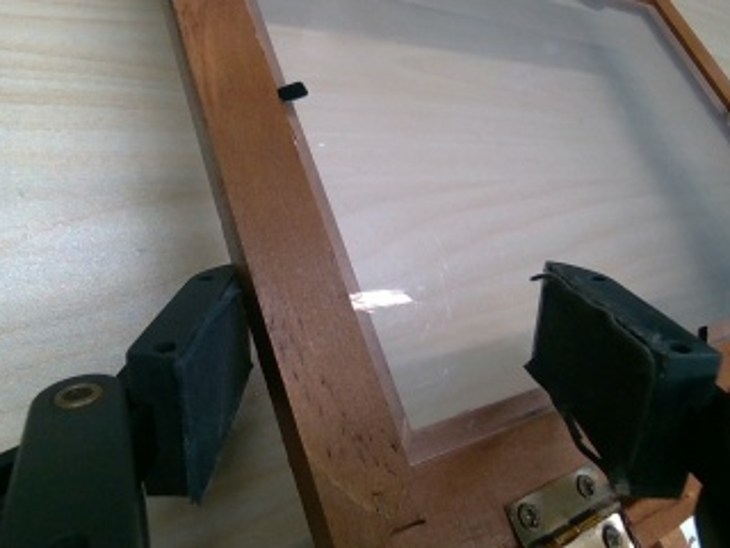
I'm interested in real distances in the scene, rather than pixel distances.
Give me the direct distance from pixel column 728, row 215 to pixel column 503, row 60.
Roughly 16.2 cm in a straight line.
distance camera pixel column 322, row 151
Around 15.7 cm.
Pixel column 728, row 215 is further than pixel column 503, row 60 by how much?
That's about 5.0 cm.
